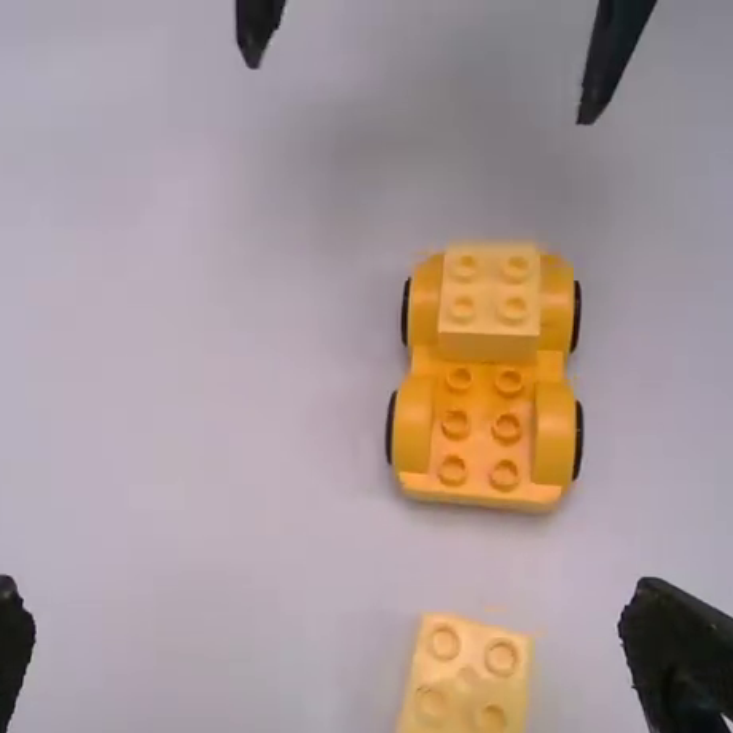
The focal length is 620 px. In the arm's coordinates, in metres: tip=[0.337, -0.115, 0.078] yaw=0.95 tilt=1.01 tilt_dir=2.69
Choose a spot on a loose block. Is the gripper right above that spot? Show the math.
Loose block: pixel (466, 692)
Where the gripper would land: (411, 674)
Error right in the picture: about 0.014 m
Error up in the picture: about -0.005 m
Picture right, in the arm's axes = (cos(yaw), sin(yaw)) = (cos(0.95), sin(0.95)) = (0.582, 0.813)
Picture up, in the arm's axes = (-sin(yaw), cos(yaw)) = (-0.813, 0.582)
Move = error right * picture right + error up * picture up = 0.014 * (0.582, 0.813) + (-0.005) * (-0.813, 0.582) = (0.012, 0.008) m
Goal = tip + move = (0.337, -0.115) + (0.012, 0.008) = (0.349, -0.107) m
Length of the move = sqrt(0.012^2 + 0.008^2) = 0.014 m
Lined up (within 0.02 m)? 0.014 < 0.02, so yes
